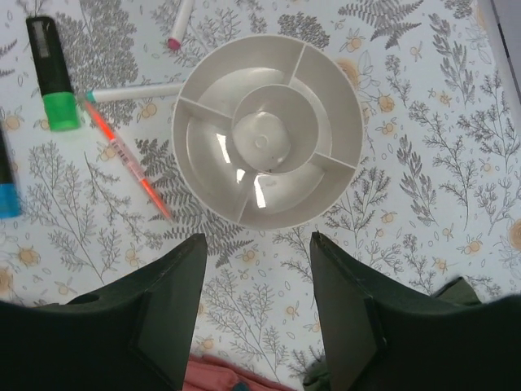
How far must I push the gripper forward so the fingertips line up with the cup @ x=186, y=122? No need to be exact. 14cm
Estimate the left/right move needed to align the gripper with the cup @ x=186, y=122. No need to be exact. 6cm left
